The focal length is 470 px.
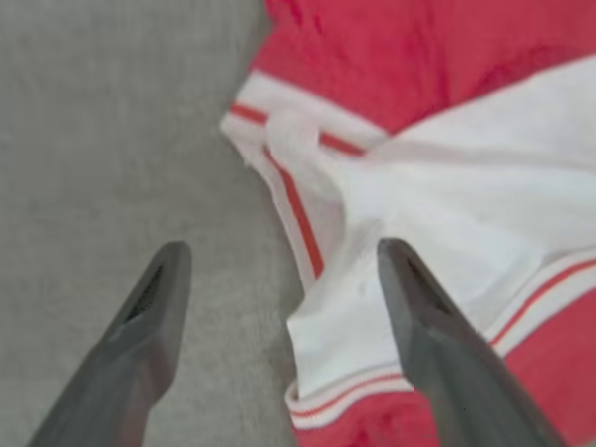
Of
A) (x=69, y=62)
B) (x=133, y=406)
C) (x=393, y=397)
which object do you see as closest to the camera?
(x=133, y=406)

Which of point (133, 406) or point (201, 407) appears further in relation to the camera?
point (201, 407)

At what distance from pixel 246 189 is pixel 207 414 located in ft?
0.271

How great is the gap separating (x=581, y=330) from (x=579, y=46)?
0.106m

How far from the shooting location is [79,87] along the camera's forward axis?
0.140 m

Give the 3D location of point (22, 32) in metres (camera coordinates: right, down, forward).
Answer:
(-0.083, -0.057, 0.136)

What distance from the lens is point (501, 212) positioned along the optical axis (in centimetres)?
15.9

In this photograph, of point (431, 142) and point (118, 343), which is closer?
point (118, 343)

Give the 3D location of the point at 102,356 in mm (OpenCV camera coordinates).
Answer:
(-31, 21, 78)

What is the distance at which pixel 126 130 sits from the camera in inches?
5.68

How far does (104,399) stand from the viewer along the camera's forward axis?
0.234 ft

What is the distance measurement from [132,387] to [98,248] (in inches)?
3.42

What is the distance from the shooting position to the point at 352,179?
0.149 meters

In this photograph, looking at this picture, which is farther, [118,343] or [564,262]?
[564,262]

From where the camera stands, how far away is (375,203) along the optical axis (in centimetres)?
15.2

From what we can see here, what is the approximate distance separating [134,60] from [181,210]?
0.159 ft

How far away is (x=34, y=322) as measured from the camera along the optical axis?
15.5 cm

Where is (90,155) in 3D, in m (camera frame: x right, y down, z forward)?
(-0.064, -0.021, 0.145)

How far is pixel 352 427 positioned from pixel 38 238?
12.7 centimetres

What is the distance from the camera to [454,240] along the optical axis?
15.7 cm

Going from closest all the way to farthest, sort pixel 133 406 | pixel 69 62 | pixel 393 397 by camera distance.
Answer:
pixel 133 406
pixel 69 62
pixel 393 397

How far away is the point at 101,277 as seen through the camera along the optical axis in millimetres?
154
